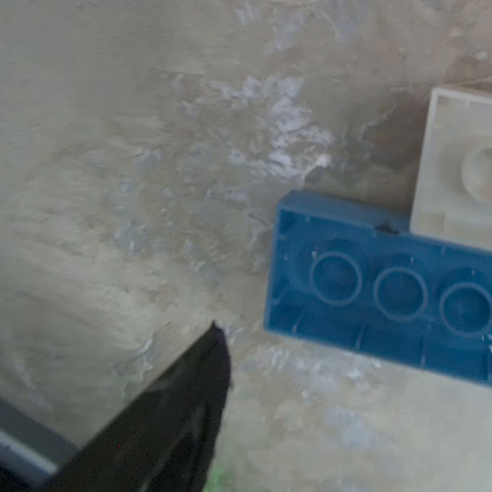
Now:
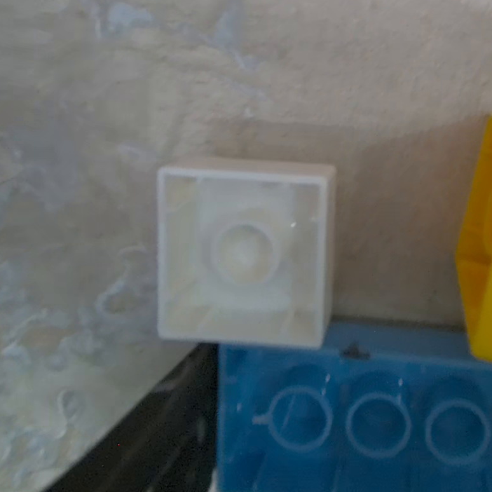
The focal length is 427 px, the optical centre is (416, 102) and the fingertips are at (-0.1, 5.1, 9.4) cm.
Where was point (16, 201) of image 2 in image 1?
[311, 25]
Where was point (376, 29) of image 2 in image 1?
out of view
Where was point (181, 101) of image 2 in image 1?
out of view
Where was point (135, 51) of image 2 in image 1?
out of view
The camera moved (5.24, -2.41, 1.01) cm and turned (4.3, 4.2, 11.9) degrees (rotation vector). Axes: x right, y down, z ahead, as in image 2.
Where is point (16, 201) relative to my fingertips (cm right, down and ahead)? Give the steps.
Match in image 1: (311, 25)
Lens distortion: small
With the camera's turn undone = (311, 25) rotated by (-4.3, -4.2, -11.9) degrees = (268, 83)
Shift in x = 268 - 16 = 252 px
Pixels from centre = 268 - 416 = -148 px
Depth = (focal length * move right - pixels from centre * move ahead) / shift = (427 * 5.24 - (-148) * 1.01) / 252 = (2237.48 - (-149.48)) / 252 = 2386.96 / 252 = 9.5 cm
Right of the camera = (x - centre x) * depth / focal length = (16 - 416) * 9.5 / 427 = -8.9 cm
Down from the camera = (y - centre y) * depth / focal length = (201 - 102) * 9.5 / 427 = 2.2 cm
Offset = (right, down, depth) - fingertips = (-8.9, 2.2, 9.5) - (-0.1, 5.1, 9.4) = (-8.8, -2.9, 0.1) cm
Between the fingers? no
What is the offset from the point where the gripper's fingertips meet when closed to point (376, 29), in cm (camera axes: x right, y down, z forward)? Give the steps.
Match in image 1: out of view, so can't triangulate
Estimated depth ~ 9.0 cm
Right of the camera = (x - centre x) * depth / focal length = (376 - 416) * 9.0 / 427 = -0.8 cm
Down from the camera = (y - centre y) * depth / focal length = (29 - 102) * 9.0 / 427 = -1.5 cm
Offset = (right, down, depth) - fingertips = (-0.8, -1.5, 9.0) - (-0.1, 5.1, 9.4) = (-0.7, -6.6, -0.4) cm
Between the fingers? no
